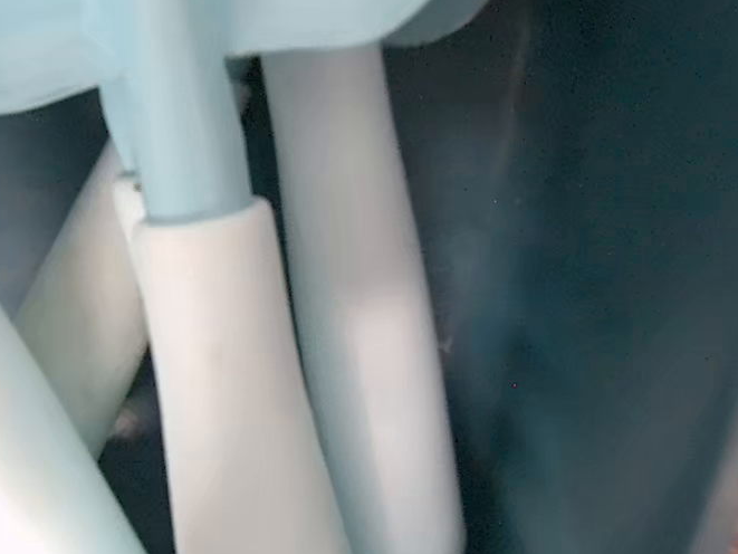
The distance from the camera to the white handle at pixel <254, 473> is 9.7 cm.
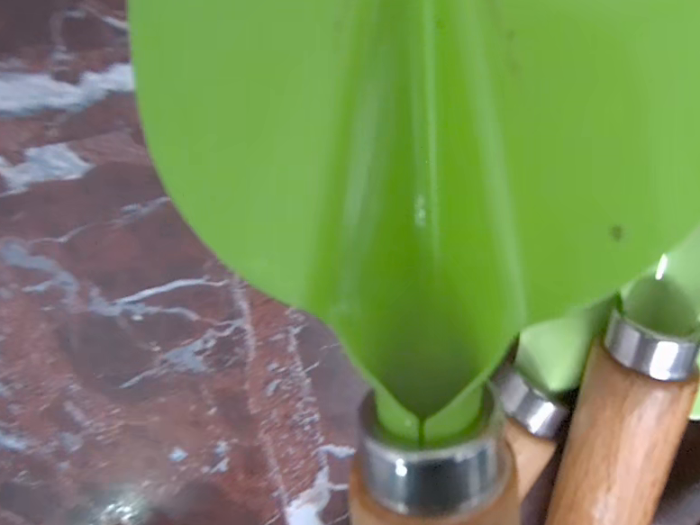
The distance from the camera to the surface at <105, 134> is 14.7 cm.
